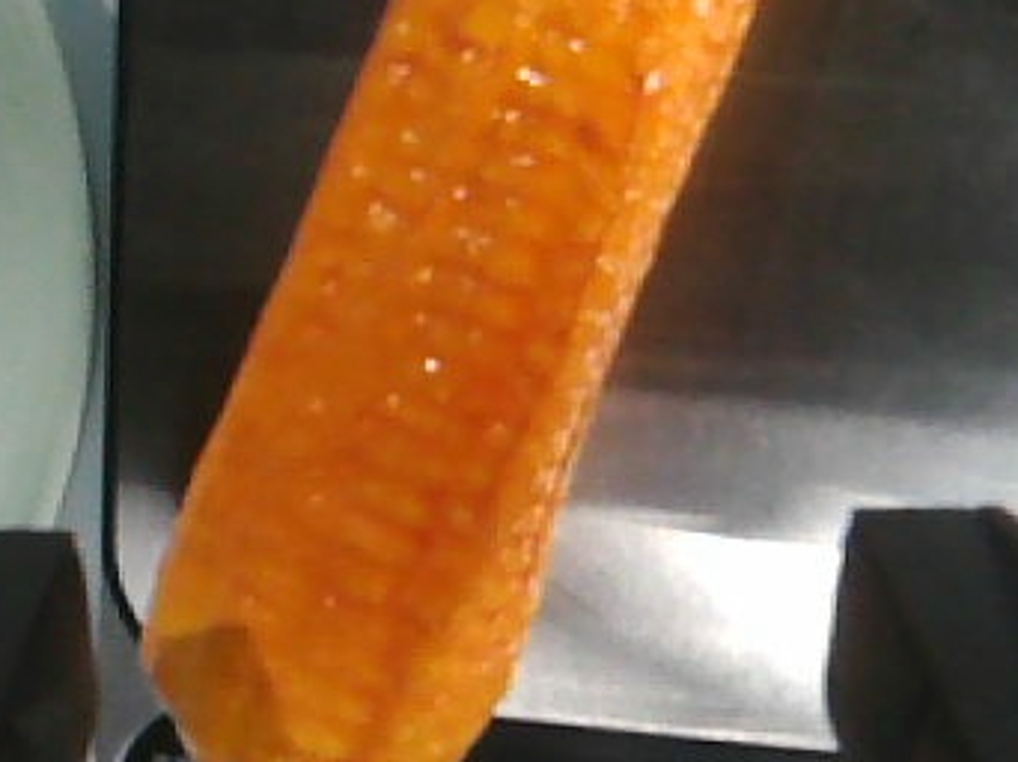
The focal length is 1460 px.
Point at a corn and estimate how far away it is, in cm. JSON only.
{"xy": [364, 531], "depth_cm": 14.6}
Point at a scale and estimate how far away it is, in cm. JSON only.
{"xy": [942, 284], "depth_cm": 17.6}
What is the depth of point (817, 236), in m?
0.18
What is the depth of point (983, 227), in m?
0.17
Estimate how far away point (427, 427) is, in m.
0.15
